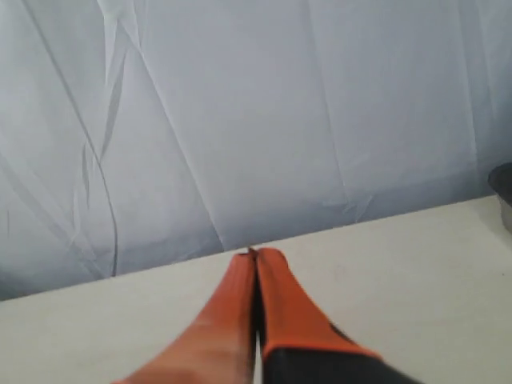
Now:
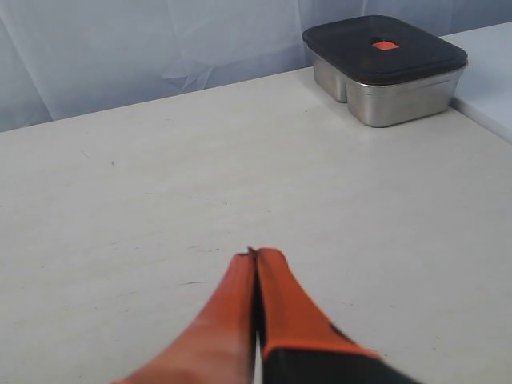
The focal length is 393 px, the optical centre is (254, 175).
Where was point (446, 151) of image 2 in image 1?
out of view
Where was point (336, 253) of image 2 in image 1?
out of view
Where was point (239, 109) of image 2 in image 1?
[415, 259]
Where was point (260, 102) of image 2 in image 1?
[438, 250]
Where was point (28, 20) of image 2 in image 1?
[209, 164]
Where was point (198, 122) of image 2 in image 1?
[372, 274]
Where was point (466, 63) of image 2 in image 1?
out of view
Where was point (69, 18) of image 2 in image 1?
[244, 160]
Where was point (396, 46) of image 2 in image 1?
out of view
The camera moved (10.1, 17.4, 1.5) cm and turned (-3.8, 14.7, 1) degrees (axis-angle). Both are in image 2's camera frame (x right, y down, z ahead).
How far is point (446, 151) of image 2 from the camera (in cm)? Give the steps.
Match in image 1: out of view, so can't triangulate
Depth by eye ≈ 43.5 cm
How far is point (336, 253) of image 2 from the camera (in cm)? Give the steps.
Match in image 1: out of view, so can't triangulate
Depth by eye ≈ 33.8 cm
